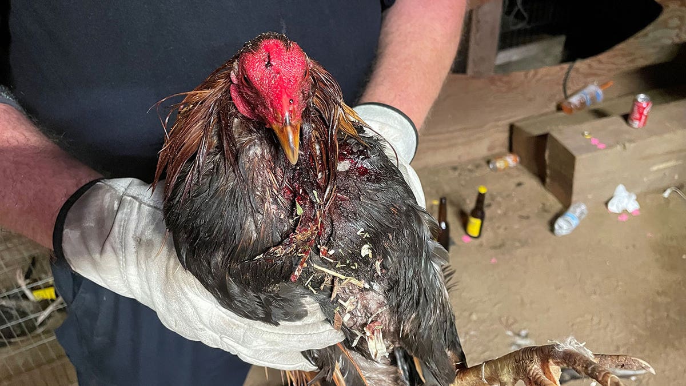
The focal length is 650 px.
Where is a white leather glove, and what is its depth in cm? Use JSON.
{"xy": [164, 286], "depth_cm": 51.5}
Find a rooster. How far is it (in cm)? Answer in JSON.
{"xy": [322, 229], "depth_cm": 42.4}
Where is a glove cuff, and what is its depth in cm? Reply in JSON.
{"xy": [63, 217], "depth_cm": 52.6}
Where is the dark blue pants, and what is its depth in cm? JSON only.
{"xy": [131, 342], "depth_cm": 61.8}
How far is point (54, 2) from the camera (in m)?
0.52
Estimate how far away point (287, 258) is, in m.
0.43
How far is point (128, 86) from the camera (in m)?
0.55
